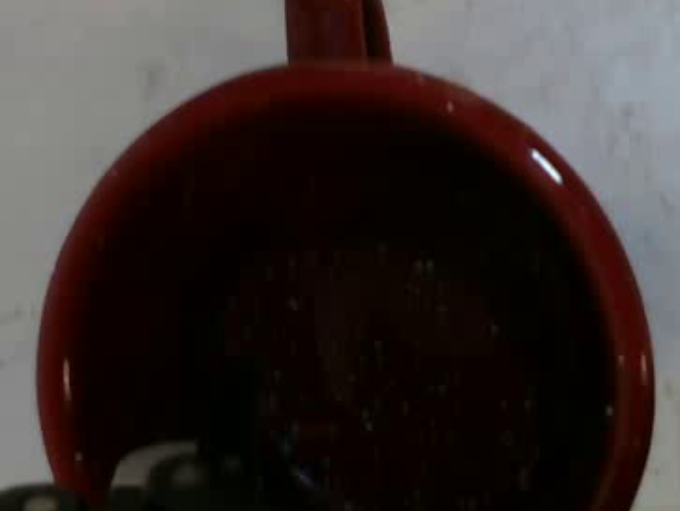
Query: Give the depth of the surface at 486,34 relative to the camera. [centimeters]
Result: It's roughly 26.2 centimetres from the lens.
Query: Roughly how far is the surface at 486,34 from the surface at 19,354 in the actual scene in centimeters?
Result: Best guess: 13.9 centimetres.
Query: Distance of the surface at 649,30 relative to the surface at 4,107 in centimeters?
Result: Approximately 15.8 centimetres.
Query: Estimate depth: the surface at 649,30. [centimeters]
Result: The camera is 25.5 centimetres from the surface at 649,30.
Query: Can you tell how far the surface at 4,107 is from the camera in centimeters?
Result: Around 28.6 centimetres.
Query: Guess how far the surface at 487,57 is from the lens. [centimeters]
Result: The surface at 487,57 sits about 26.2 centimetres away.
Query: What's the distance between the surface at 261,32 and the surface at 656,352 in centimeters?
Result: Looks like 11.8 centimetres.
